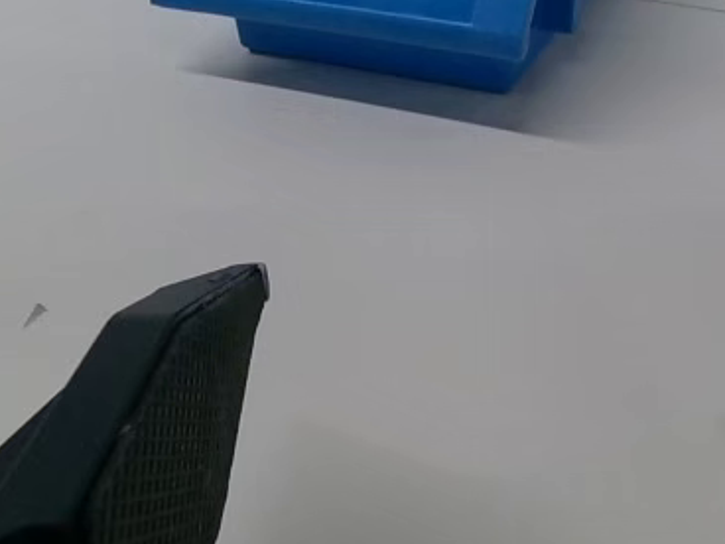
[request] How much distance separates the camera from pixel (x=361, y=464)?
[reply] I'd say 12.4 centimeters.
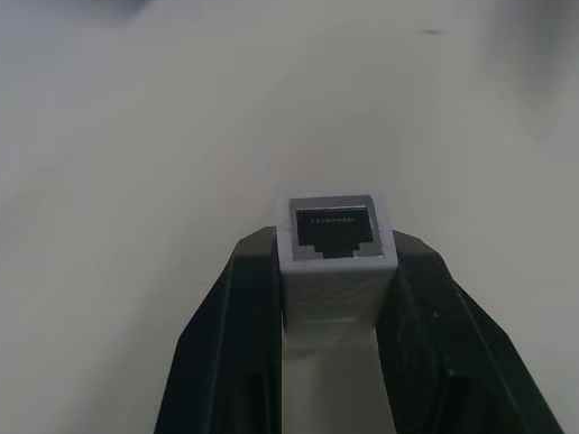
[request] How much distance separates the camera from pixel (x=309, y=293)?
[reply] I'd say 8.1 centimeters.
